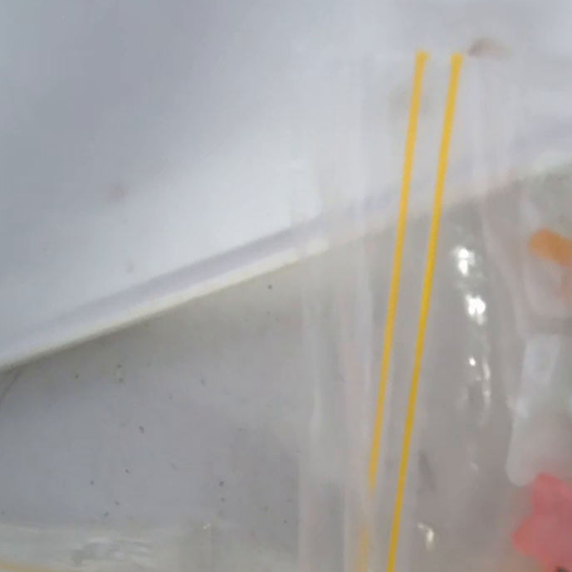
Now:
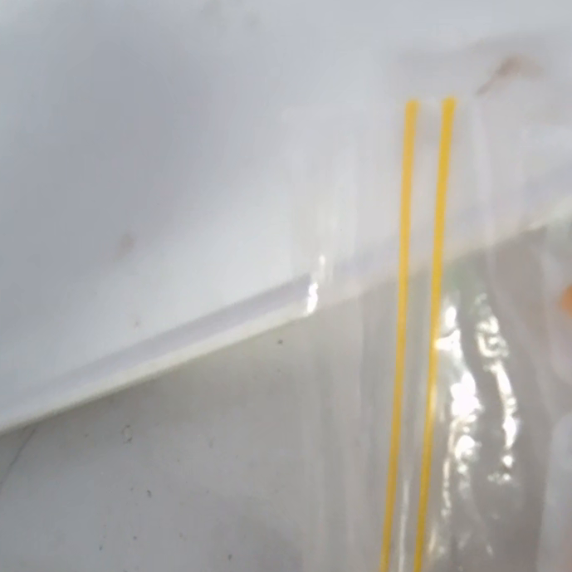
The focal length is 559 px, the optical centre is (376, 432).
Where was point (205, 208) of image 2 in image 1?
[200, 158]
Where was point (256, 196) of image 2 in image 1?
[251, 148]
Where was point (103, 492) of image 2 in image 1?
[95, 430]
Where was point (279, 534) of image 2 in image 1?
[271, 461]
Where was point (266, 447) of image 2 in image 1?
[259, 382]
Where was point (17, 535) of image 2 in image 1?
[3, 475]
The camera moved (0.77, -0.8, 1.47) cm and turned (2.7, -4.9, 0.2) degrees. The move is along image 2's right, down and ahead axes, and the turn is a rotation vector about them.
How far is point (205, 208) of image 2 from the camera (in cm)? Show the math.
In image 1: (200, 158)
Lens distortion: small, but non-square pixels can throw off triangulation
Estimated depth ≈ 12.6 cm
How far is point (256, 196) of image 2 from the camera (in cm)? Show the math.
In image 1: (251, 148)
Lens distortion: small, but non-square pixels can throw off triangulation
Estimated depth ≈ 11.9 cm
